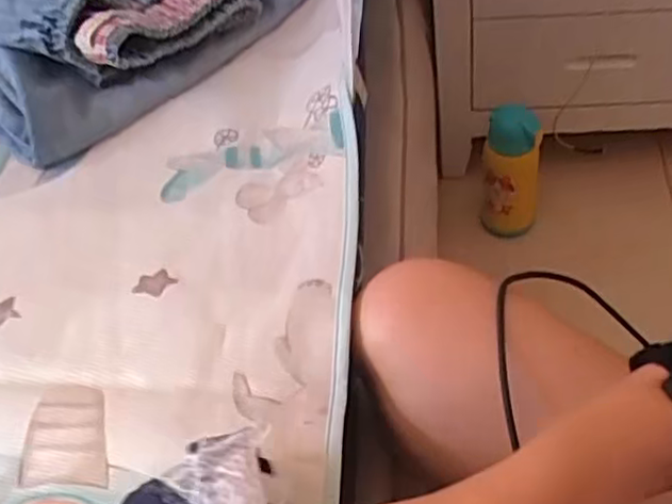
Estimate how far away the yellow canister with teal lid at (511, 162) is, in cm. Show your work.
Edges: (515, 104), (506, 237)
True span ≈ 19.3 cm
Span in pixels = √((515 - 506)² + (237 - 104)²) = 133 px
Focal length ≈ 710 px
Distance = focal length · true span / span in pixels = 710 · 19.3 / 133 = 103.0 cm
